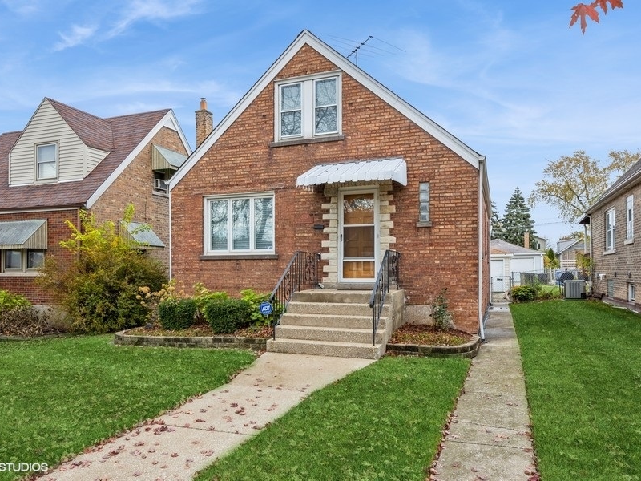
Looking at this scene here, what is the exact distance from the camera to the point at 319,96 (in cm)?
1180

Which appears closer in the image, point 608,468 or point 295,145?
point 608,468

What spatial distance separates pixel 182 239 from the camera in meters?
12.7

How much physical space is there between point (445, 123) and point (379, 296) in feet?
13.4

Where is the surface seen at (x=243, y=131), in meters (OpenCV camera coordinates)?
(-1.86, -2.63, 12.31)

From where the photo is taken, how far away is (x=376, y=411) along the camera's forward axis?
5410 millimetres

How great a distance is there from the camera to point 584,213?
23.7 metres

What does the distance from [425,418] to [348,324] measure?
405 centimetres

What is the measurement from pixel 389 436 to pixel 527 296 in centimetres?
1911

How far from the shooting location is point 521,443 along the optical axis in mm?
4661

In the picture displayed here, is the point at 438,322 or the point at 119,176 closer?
the point at 438,322

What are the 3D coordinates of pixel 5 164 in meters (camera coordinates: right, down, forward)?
(-11.62, -2.79, 18.72)

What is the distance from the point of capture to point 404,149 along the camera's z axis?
10.9 m

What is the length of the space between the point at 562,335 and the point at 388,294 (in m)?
4.05

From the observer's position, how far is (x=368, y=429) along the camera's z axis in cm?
485

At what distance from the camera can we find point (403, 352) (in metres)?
8.75

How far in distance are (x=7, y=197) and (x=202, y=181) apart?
811 cm

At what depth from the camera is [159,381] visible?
6823 mm

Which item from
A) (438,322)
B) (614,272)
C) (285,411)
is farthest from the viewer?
(614,272)

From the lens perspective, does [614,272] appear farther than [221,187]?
Yes

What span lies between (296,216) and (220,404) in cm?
628

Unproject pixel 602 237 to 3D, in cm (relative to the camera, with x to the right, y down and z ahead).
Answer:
(1103, -11, 2024)

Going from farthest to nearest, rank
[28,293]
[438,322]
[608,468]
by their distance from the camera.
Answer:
[28,293], [438,322], [608,468]
